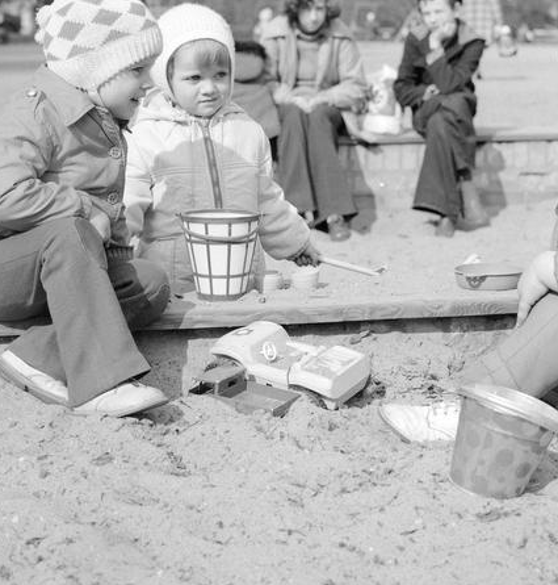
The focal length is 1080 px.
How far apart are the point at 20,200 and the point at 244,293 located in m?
0.88

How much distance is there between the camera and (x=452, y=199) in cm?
555

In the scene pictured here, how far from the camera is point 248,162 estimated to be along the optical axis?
3713 millimetres

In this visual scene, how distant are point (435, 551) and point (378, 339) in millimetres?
1126

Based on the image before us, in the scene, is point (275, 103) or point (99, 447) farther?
point (275, 103)

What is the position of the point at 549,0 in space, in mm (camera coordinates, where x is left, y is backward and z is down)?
(-12466, -48712, -13425)

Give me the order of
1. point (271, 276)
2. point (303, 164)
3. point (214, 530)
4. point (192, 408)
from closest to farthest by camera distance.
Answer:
point (214, 530) < point (192, 408) < point (271, 276) < point (303, 164)

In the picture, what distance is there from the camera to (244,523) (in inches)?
89.5

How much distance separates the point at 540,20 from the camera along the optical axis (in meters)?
44.8

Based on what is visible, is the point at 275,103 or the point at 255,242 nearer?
the point at 255,242

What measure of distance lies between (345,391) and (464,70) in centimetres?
343

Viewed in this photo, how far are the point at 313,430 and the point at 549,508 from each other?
63 centimetres

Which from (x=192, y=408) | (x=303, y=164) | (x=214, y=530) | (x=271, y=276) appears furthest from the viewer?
(x=303, y=164)

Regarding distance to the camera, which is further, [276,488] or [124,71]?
[124,71]

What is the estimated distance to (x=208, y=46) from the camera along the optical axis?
346 centimetres

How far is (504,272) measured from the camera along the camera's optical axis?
3255 mm

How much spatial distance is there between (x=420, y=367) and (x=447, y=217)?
2498 millimetres

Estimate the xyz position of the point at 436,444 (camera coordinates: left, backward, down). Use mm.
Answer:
(-384, -2638, 371)

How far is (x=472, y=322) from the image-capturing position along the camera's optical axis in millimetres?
3245

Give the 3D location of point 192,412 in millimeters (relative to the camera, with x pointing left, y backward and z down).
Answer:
(226, -2849, 312)

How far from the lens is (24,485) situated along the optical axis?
2.43 m

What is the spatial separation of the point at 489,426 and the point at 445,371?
0.87 m

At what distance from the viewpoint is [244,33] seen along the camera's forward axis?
6.42 metres
